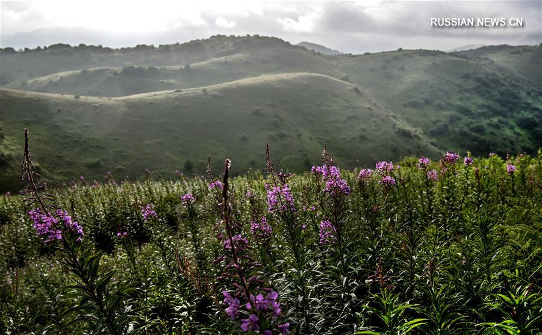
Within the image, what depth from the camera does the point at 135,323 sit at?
4031 mm

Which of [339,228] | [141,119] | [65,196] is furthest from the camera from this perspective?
[141,119]

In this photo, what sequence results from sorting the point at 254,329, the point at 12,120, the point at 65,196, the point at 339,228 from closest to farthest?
the point at 254,329, the point at 339,228, the point at 65,196, the point at 12,120

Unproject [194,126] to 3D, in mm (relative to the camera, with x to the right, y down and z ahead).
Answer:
(-20950, -11091, 78812)

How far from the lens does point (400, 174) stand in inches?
463

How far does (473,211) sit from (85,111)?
277 ft

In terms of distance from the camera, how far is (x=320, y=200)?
634cm

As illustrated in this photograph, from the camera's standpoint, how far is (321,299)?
435 centimetres

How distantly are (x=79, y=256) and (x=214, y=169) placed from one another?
6237 centimetres

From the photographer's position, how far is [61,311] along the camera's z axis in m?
6.76

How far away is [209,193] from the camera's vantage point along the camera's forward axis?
12211 mm

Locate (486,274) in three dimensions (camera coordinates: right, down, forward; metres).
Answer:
(3.22, 1.59, 4.31)

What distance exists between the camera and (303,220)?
5.54 meters

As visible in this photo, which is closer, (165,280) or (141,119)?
(165,280)

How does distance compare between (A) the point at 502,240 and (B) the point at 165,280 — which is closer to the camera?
(A) the point at 502,240

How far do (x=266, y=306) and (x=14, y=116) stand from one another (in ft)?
274

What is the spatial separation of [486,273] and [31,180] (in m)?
6.11

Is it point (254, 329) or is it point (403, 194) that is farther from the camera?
point (403, 194)

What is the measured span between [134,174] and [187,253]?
56.3 meters

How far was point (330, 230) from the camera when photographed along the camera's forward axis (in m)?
4.84

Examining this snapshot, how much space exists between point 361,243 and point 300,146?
72510 mm

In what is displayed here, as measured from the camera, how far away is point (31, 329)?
4.77 metres

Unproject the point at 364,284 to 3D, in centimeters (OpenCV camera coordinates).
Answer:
(141, 178, 439)
